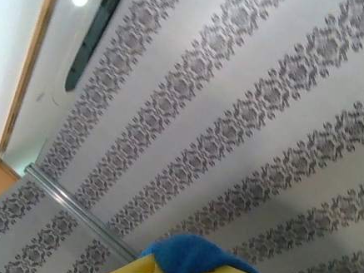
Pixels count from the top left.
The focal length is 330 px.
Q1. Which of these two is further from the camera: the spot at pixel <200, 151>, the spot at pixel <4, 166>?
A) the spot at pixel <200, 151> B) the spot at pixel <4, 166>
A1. B)

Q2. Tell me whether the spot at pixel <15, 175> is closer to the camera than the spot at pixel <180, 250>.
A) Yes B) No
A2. B)

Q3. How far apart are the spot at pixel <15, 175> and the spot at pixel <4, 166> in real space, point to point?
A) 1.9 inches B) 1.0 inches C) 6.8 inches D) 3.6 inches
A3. C)

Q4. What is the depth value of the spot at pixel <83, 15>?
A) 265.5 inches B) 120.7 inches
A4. B)

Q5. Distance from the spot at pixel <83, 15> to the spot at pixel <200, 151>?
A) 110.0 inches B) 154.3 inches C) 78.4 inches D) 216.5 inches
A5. A)

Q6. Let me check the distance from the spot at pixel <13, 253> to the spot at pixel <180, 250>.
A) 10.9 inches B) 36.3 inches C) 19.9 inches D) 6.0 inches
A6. B)

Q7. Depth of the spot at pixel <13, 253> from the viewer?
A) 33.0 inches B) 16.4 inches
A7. A)

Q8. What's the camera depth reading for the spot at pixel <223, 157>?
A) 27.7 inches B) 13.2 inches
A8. A)

